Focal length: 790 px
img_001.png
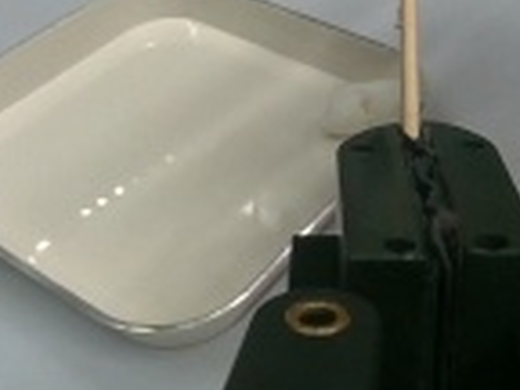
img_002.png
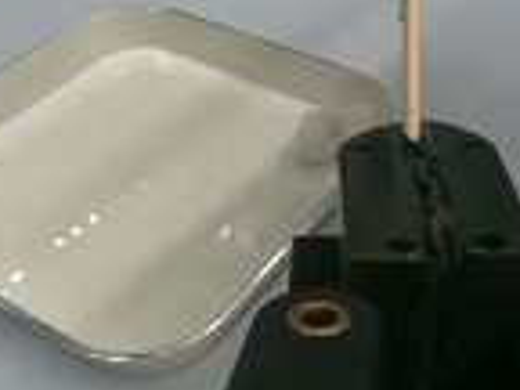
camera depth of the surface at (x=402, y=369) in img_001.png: 3.1 inches
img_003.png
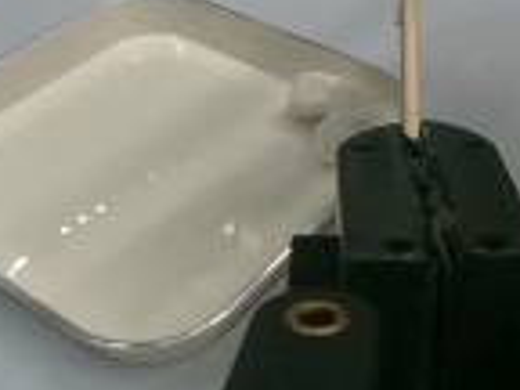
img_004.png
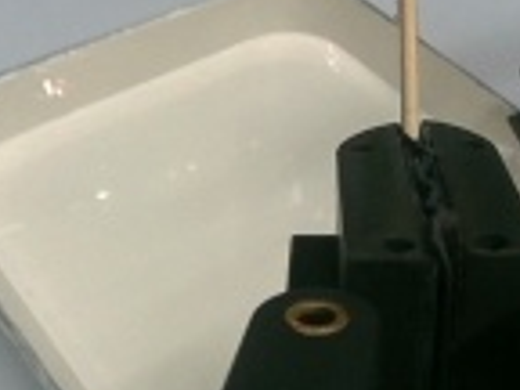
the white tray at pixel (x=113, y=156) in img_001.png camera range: 11.5 inches
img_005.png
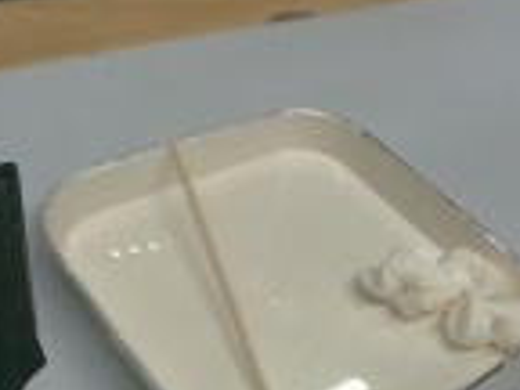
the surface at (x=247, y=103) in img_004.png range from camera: 10.0 inches
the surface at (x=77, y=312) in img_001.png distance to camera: 9.7 inches
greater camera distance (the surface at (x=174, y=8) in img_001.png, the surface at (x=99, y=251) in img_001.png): The surface at (x=174, y=8) in img_001.png
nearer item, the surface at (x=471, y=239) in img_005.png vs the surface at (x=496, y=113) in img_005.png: The surface at (x=471, y=239) in img_005.png
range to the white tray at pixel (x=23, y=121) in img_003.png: 12.3 inches
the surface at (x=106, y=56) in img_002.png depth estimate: 13.9 inches
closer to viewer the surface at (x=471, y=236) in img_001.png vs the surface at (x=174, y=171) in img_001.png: The surface at (x=471, y=236) in img_001.png
